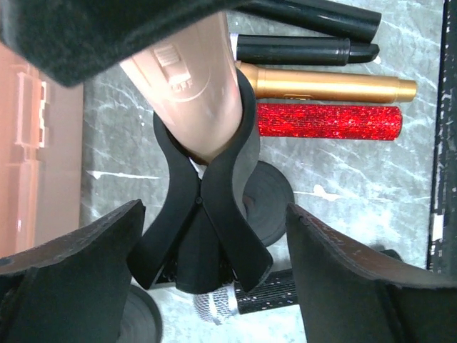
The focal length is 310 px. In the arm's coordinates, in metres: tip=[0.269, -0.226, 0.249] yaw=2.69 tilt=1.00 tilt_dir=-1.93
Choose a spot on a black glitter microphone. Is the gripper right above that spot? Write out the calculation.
Black glitter microphone: at (222, 304)
Spot straight below the gripper: (214, 209)
Error right in the picture: about -0.027 m (measured in the arm's xy plane; from this camera angle, the point appears right of the landing spot)
Error up in the picture: about -0.105 m
Picture right, in the arm's axes = (cos(yaw), sin(yaw)) = (cos(2.69), sin(2.69)) = (-0.900, 0.436)
Picture up, in the arm's axes = (-sin(yaw), cos(yaw)) = (-0.436, -0.900)
Move = error right * picture right + error up * picture up = -0.027 * (-0.900, 0.436) + (-0.105) * (-0.436, -0.900) = (0.070, 0.083) m
Goal = tip + move = (0.269, -0.226) + (0.070, 0.083) = (0.339, -0.143) m
Length of the move = sqrt(0.070^2 + 0.083^2) = 0.109 m
Lined up (within 0.02 m)? 0.109 >= 0.02, so no
